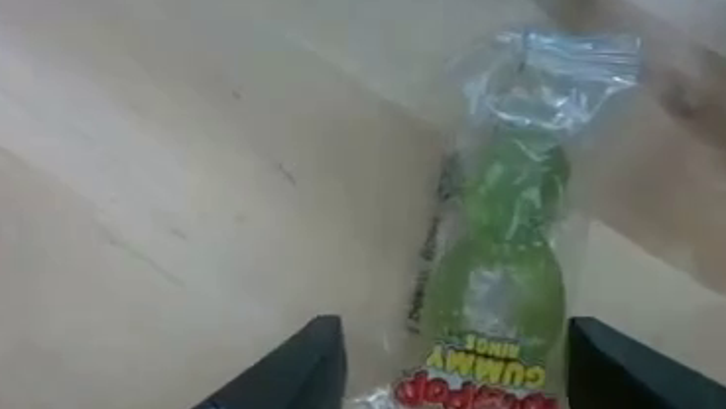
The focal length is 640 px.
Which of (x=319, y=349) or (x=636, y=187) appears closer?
(x=319, y=349)

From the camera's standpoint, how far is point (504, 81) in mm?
121

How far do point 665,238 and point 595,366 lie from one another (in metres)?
0.036

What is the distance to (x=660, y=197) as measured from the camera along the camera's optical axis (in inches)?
4.63

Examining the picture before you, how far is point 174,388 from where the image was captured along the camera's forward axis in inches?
4.31

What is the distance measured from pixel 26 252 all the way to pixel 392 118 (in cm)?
6.9

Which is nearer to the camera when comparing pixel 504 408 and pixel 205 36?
pixel 504 408

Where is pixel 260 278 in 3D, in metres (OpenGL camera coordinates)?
(-0.018, -0.013, -0.114)

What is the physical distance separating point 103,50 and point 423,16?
0.199ft

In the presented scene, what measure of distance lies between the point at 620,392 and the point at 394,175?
0.055 metres

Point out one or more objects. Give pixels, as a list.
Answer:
- clear-wrapped green gummy candy (488, 315)

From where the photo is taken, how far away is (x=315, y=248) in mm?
116

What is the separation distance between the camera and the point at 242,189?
0.118 meters

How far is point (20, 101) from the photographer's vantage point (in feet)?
0.403

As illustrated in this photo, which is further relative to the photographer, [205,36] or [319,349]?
[205,36]

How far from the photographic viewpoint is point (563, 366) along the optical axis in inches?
4.24

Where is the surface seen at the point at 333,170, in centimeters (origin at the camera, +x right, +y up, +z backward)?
(-0.5, 0.6, -11.9)

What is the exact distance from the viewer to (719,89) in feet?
0.404
